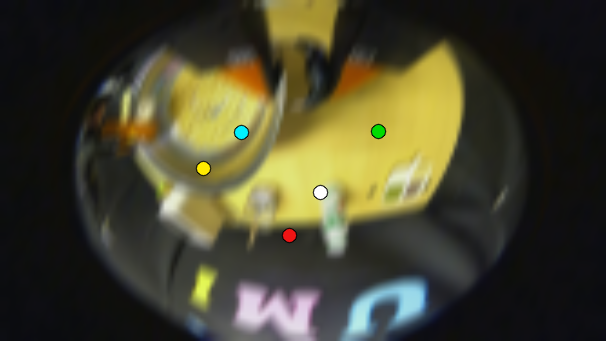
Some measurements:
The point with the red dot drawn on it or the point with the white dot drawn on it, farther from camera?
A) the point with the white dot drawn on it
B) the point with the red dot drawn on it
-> B)
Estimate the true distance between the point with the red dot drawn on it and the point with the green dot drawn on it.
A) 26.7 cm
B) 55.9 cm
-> B)
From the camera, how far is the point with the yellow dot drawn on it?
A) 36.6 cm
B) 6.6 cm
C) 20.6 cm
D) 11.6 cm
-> C)
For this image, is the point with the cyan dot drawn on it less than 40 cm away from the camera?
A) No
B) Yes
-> B)
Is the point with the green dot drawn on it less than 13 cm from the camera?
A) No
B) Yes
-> A)
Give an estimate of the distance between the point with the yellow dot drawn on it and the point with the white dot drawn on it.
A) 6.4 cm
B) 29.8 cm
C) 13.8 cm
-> B)
